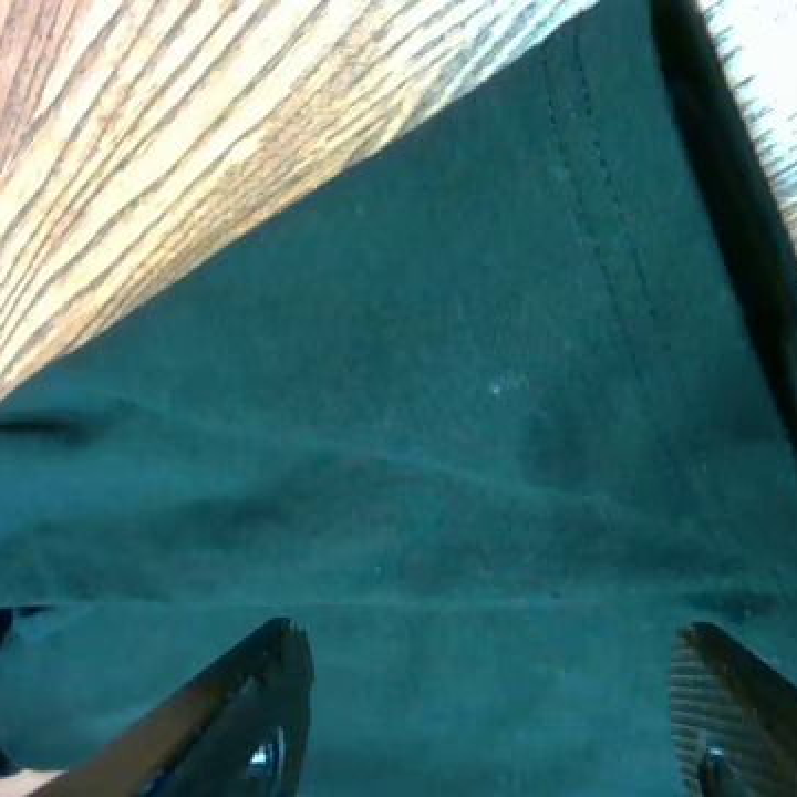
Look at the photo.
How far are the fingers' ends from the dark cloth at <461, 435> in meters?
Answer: Approx. 0.076 m.
